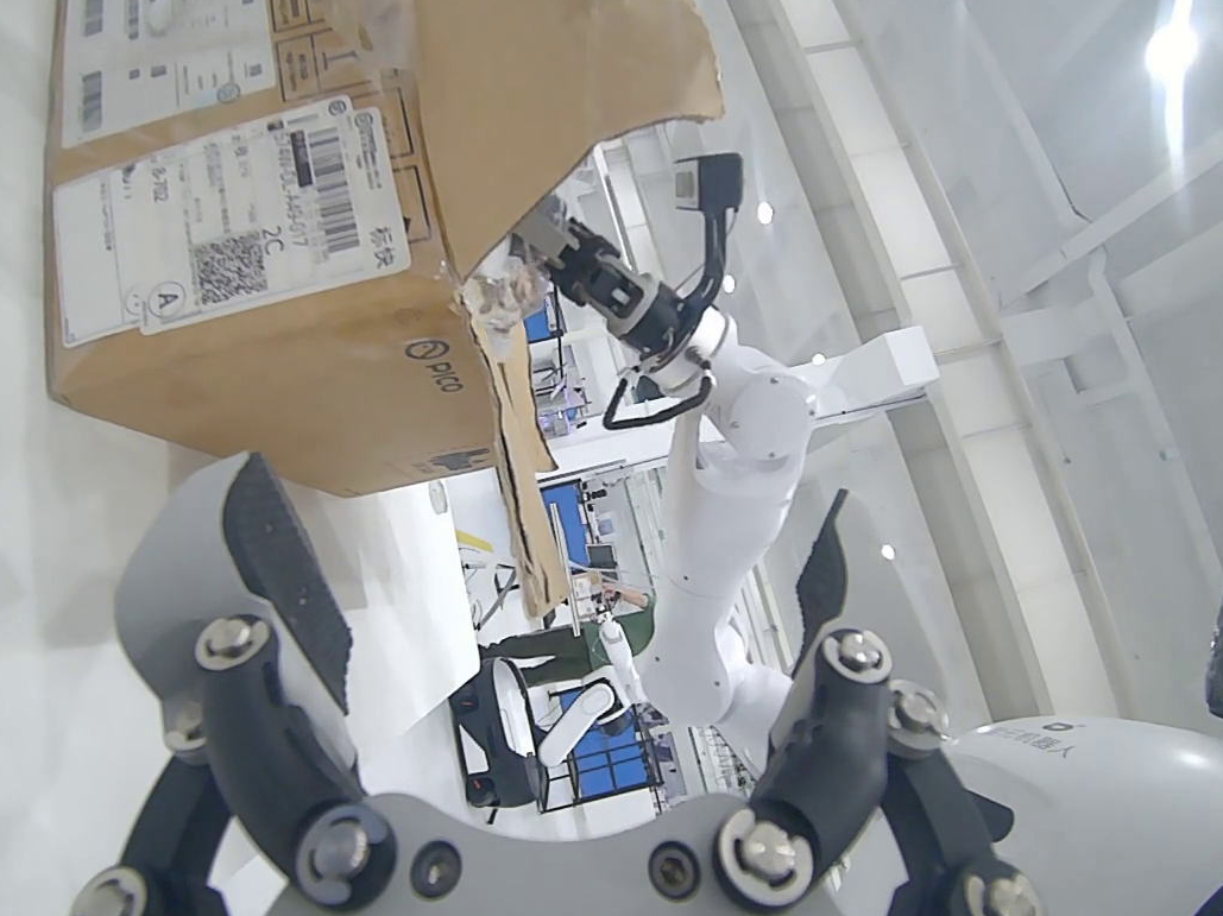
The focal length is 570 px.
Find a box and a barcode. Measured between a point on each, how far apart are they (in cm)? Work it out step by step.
Box: pixel (272, 220), depth ≈ 21.4 cm
Barcode: pixel (229, 267), depth ≈ 21.1 cm
Difference in the image plane ≈ 2.4 cm
Depth difference = 21.4 − 21.1 = 0.3 cm
Straight-line distance = √(difference in the image plane² + depth difference²) = √(2.4² + 0.3²) = 2.4 cm
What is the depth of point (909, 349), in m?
4.684
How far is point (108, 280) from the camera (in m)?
0.212
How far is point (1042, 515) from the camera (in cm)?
450.3
